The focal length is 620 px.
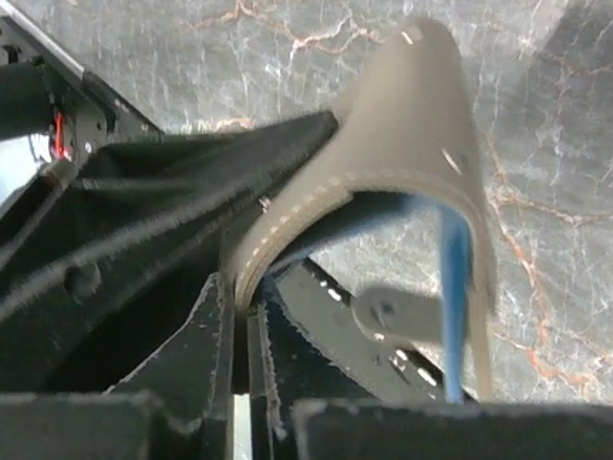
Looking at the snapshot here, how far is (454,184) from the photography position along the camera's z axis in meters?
0.127

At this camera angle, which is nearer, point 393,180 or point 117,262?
point 393,180

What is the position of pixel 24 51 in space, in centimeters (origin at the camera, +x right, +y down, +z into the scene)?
(-25.1, -15.8, 52.1)

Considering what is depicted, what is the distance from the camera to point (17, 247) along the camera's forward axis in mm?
162

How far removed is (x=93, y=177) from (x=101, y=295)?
2.05 inches

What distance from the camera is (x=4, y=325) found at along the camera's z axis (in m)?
0.137

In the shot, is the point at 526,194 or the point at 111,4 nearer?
the point at 526,194

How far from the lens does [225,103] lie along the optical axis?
14.56 inches

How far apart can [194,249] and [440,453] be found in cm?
13.0

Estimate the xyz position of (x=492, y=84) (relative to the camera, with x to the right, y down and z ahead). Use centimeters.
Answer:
(7.4, -5.8, 25.3)

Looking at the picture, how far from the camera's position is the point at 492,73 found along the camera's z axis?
0.826ft

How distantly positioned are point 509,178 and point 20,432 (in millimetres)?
251

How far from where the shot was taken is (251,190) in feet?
0.523

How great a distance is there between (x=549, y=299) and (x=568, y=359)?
0.027m

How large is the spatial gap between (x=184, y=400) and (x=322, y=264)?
0.910ft

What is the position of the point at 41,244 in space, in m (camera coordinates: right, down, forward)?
(-0.074, 0.004, 0.165)

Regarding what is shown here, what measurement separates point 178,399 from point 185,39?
338 millimetres

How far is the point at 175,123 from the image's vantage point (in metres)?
0.412

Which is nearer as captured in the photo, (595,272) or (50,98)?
(595,272)

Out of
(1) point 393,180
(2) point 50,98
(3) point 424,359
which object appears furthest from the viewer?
(2) point 50,98

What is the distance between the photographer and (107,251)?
0.150 meters

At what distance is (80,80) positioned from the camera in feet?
1.590

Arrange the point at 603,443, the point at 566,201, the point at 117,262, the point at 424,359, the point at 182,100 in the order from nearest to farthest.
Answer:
the point at 603,443 → the point at 117,262 → the point at 566,201 → the point at 424,359 → the point at 182,100
